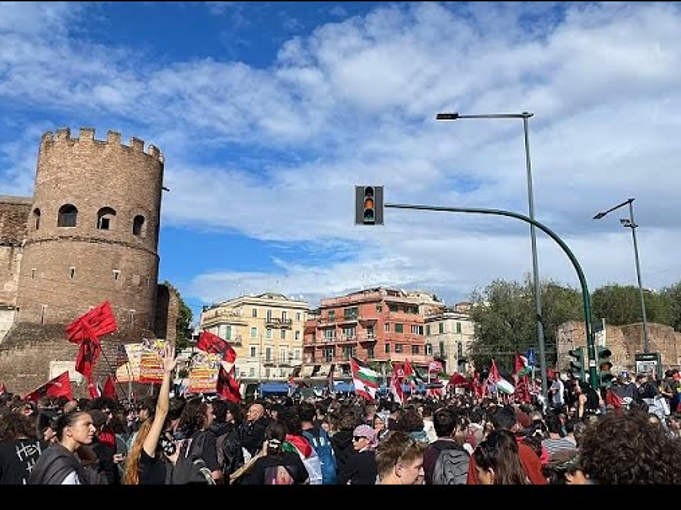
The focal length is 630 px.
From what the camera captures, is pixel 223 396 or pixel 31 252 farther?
pixel 31 252

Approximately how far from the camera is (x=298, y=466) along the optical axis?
196 inches

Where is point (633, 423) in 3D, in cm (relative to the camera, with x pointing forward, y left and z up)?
(274, -128, -74)

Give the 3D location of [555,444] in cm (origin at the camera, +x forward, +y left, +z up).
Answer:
(657, -224, -198)

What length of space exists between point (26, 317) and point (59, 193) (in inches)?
259

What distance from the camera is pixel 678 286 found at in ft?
222

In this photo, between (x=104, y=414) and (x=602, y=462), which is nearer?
(x=602, y=462)

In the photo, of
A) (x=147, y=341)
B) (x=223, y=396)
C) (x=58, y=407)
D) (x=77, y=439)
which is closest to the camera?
(x=77, y=439)

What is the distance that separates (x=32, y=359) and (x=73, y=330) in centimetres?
1838

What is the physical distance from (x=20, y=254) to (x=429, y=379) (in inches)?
978

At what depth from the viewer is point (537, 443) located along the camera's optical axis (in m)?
5.96

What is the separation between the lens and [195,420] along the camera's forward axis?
7205mm

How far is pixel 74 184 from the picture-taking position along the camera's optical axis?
1324 inches

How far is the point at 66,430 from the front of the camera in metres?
4.13

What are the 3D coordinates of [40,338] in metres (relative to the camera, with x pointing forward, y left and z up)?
(31.25, 14.56, -4.07)

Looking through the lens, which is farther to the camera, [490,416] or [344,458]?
[490,416]

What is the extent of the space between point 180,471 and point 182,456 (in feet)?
3.81

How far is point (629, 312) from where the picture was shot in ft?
213

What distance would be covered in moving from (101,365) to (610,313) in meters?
52.9

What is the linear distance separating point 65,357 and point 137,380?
4.92 m

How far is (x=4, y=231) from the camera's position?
3636 centimetres

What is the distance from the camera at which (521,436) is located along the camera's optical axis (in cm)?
631

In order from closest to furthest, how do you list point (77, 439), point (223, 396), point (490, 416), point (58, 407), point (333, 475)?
point (77, 439), point (333, 475), point (490, 416), point (58, 407), point (223, 396)
